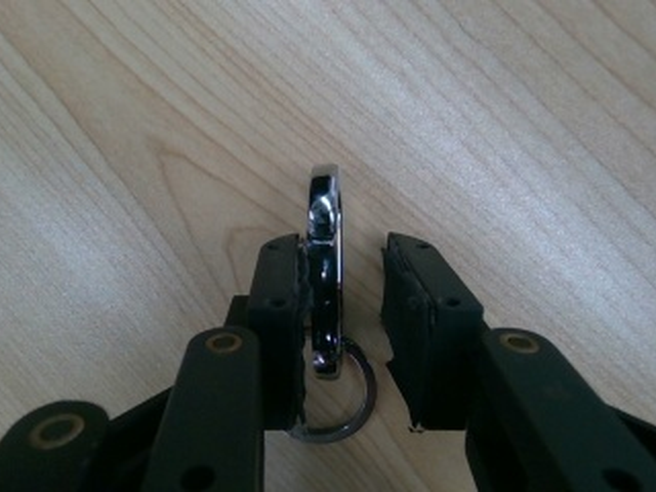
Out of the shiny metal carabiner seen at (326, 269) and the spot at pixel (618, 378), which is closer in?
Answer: the shiny metal carabiner seen at (326, 269)
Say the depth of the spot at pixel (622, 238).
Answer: 11.0 centimeters
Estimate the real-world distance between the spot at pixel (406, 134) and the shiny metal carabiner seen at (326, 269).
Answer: 4.8 centimeters
